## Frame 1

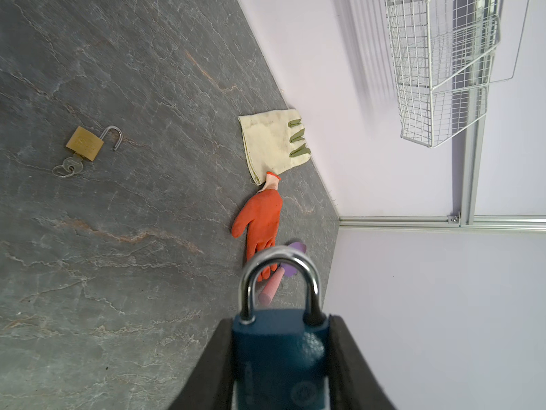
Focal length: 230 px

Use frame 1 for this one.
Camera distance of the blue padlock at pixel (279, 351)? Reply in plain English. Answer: 83mm, roughly.
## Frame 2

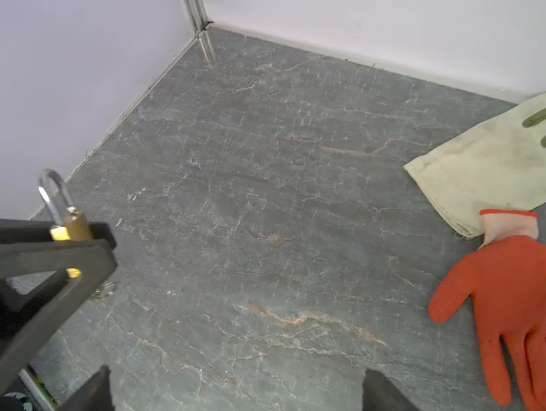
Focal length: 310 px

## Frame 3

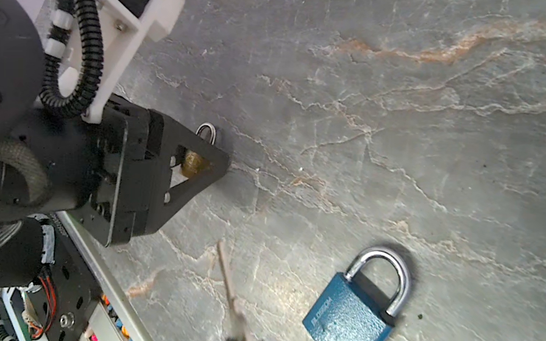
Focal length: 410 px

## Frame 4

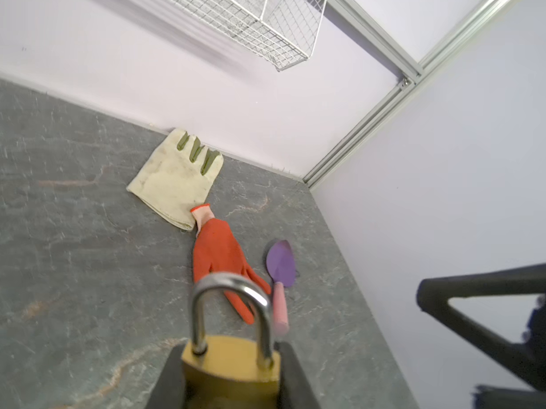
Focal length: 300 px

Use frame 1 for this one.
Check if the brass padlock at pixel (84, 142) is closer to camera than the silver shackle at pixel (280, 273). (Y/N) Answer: Y
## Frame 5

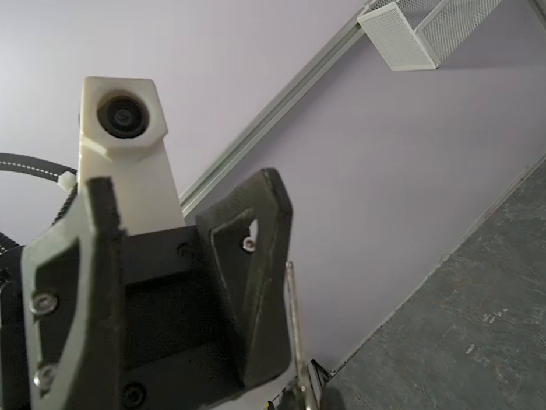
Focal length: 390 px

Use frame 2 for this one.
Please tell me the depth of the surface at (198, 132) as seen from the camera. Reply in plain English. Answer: Maybe 578mm.
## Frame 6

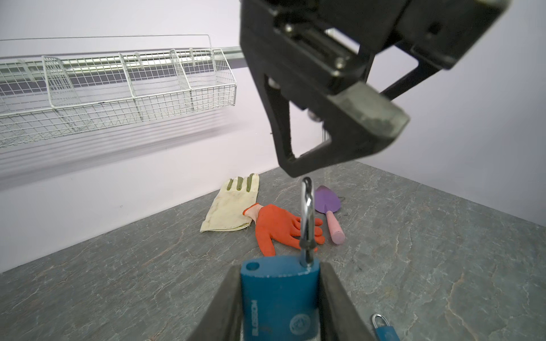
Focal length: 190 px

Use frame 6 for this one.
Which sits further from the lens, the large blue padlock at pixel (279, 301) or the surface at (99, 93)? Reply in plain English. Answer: It would be the surface at (99, 93).
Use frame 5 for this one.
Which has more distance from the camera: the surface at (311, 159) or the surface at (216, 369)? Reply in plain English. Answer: I think the surface at (311, 159).
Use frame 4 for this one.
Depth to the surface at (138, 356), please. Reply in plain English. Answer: Depth: 341mm.
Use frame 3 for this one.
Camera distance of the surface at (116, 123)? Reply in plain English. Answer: I'd estimate 203mm.
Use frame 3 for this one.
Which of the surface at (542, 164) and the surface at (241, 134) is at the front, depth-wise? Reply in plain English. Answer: It looks like the surface at (542, 164) is nearer.
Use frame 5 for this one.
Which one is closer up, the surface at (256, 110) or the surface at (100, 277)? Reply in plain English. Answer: The surface at (100, 277) is the nearer one.
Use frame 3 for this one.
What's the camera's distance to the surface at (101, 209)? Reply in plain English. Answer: 214mm, roughly.
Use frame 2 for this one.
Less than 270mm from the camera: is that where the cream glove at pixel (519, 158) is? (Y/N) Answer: N
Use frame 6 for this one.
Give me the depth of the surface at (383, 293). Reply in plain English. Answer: About 300mm from the camera.
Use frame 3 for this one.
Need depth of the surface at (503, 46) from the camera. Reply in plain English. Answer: The surface at (503, 46) sits about 216mm away.
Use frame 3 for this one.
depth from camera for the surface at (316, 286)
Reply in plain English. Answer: About 252mm.
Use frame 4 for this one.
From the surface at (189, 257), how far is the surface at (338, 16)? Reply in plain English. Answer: My estimate is 516mm.
